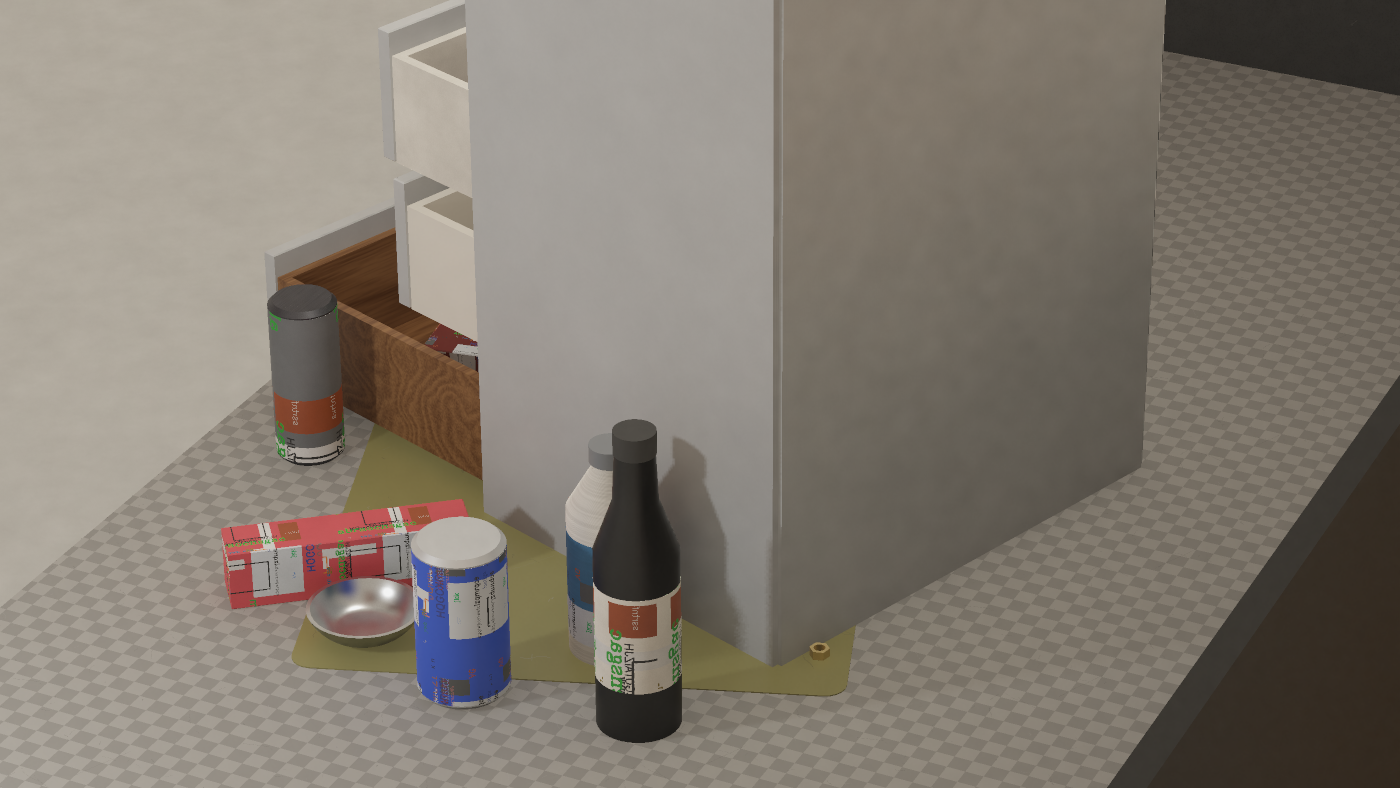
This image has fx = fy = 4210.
Tell me the distance from the viewpoint to point [250, 389].
Answer: About 4.65 metres.
Work out how far the can located at [306, 374] is from the camera's viewpoint.
Answer: About 3.19 metres from the camera.
Any idea how far the bottle located at [637, 598] is from the bowl located at [362, 611]?
Answer: It's about 0.28 metres.
distance from camera to the nut located at [819, 651]?
Answer: The camera is 2.98 metres from the nut located at [819, 651].
Could you estimate how far the bottle located at [637, 598] is from the camera?
Answer: 2.84 metres.
Looking at this photo, what's the depth of the bowl located at [362, 611]?
Answer: About 3.04 metres.
Along the viewing direction, how far away is point [825, 407]?
Answer: Approximately 2.91 metres.
What's the distance from my viewpoint to point [113, 721]?
Answer: Around 2.92 metres.
